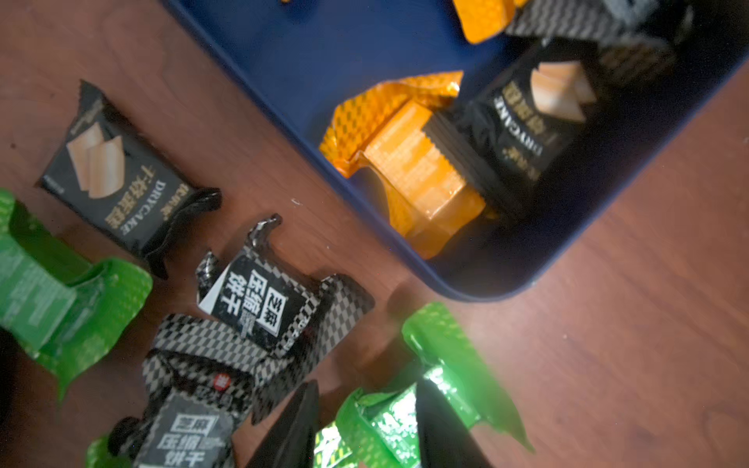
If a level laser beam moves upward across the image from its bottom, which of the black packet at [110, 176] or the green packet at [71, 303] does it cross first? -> the green packet
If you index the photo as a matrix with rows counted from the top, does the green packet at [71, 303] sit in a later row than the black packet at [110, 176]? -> yes
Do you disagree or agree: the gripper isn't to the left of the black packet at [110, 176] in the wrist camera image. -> agree
